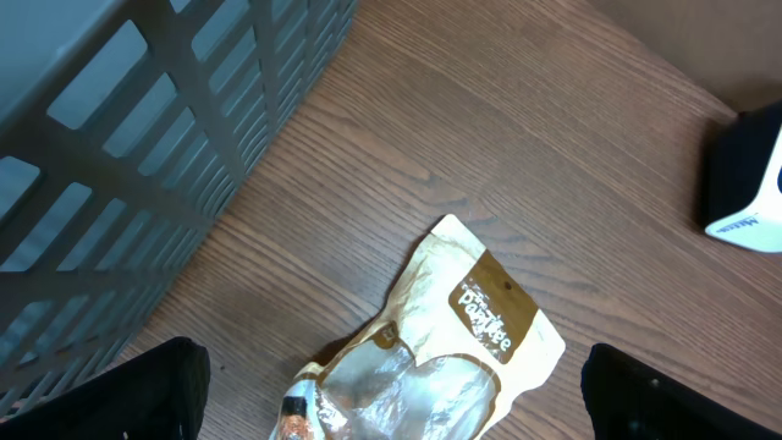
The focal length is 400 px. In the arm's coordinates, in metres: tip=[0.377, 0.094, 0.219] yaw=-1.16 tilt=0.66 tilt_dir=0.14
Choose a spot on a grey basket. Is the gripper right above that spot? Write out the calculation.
Grey basket: at (150, 99)
Spot straight below the gripper: (332, 312)
Error right in the image ≈ -0.065 m
Error up in the image ≈ 0.069 m
Image right, in the arm's axes = (cos(yaw), sin(yaw)) = (cos(-1.16), sin(-1.16)) = (0.399, -0.917)
Image up, in the arm's axes = (-sin(yaw), cos(yaw)) = (0.917, 0.399)
Move = error right × image right + error up × image up = -0.065 × (0.399, -0.917) + 0.069 × (0.917, 0.399) = (0.037, 0.087) m
Goal = tip + move = (0.377, 0.094) + (0.037, 0.087) = (0.414, 0.181) m
Length of the move = √(0.037² + 0.087²) = 0.095 m
Lined up (within 0.02 m)? 0.095 ≥ 0.02, so no
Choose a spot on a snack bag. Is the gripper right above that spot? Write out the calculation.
Snack bag: at (460, 346)
Spot straight below the gripper: (332, 312)
Error right in the image ≈ 0.092 m
Error up in the image ≈ -0.022 m
Image right, in the arm's axes = (cos(yaw), sin(yaw)) = (cos(-1.16), sin(-1.16)) = (0.399, -0.917)
Image up, in the arm's axes = (-sin(yaw), cos(yaw)) = (0.917, 0.399)
Move = error right × image right + error up × image up = 0.092 × (0.399, -0.917) + (-0.022) × (0.917, 0.399) = (0.017, -0.093) m
Goal = tip + move = (0.377, 0.094) + (0.017, -0.093) = (0.394, 0.001) m
Length of the move = √(0.017² + (-0.093)²) = 0.095 m
Lined up (within 0.02 m)? 0.095 ≥ 0.02, so no
